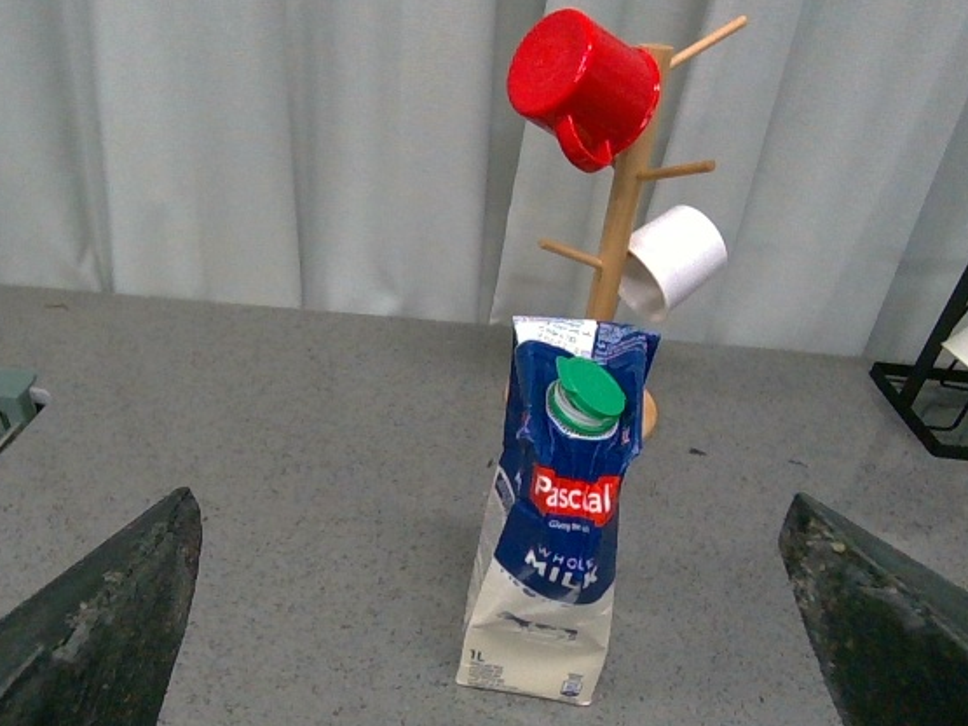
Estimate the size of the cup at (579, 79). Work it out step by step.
Actual size ≈ 9.3 cm
Opposite edges: (529, 32), (640, 135)
Size in pixels = √((640 − 529)² + (135 − 32)²) = 151 px
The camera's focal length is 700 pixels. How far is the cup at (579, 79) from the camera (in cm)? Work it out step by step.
Depth = focal length × actual size / size in pixels = 700 × 9.3 / 151 = 43.1 cm
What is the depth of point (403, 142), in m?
0.626
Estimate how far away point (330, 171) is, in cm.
65.8
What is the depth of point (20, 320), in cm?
67.9
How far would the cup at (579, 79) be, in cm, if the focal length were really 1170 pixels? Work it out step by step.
Depth = focal length × actual size / size in pixels = 1170 × 9.3 / 151 = 72.1 cm
